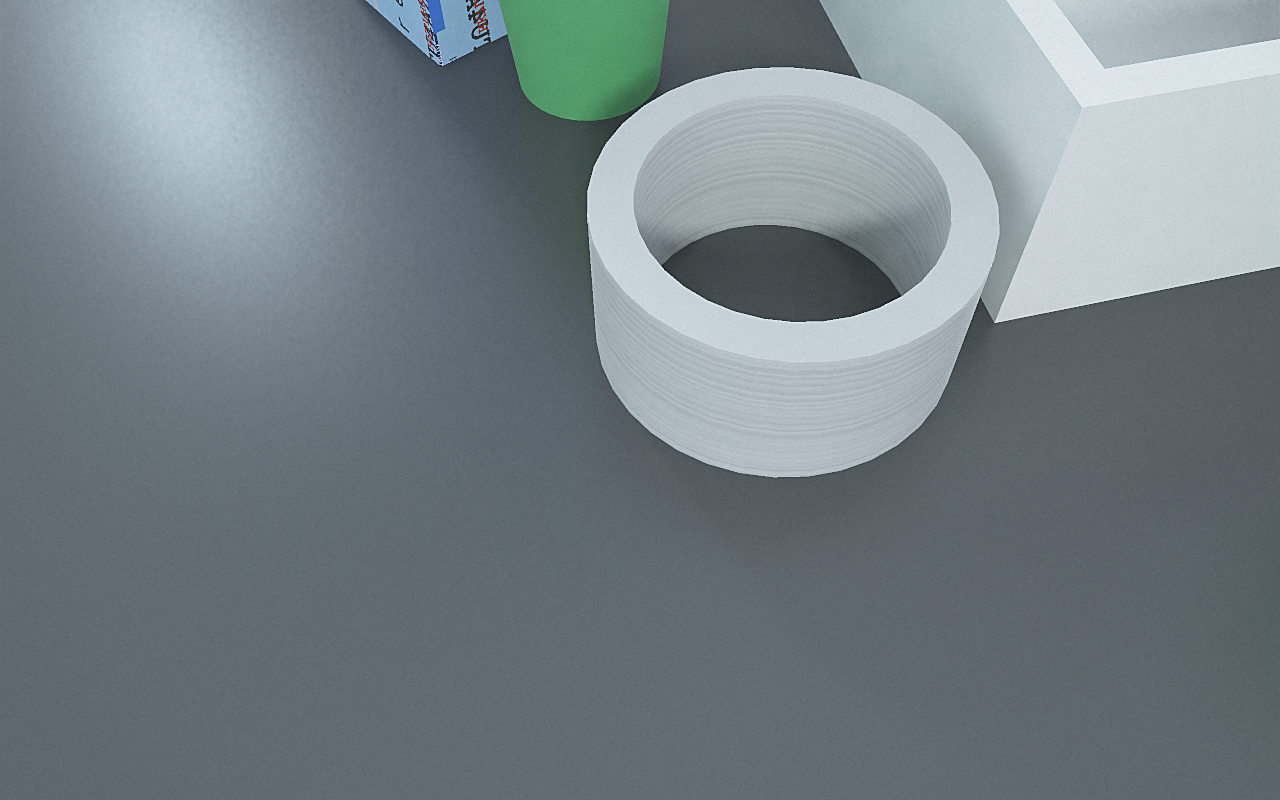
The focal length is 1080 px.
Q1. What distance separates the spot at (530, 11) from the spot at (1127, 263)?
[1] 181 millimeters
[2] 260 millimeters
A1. 1

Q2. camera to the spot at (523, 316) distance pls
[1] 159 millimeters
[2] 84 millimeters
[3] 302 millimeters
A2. 3

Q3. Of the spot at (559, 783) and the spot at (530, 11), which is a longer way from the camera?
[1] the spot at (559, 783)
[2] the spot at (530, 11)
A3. 2

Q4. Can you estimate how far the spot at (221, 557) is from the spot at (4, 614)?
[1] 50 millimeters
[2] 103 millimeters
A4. 1

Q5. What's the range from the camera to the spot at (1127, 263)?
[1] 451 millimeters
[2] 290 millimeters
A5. 2

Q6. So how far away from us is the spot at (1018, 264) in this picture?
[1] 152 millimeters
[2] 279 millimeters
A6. 2

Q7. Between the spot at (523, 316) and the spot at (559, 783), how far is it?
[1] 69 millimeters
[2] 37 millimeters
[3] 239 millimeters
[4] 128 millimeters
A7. 4

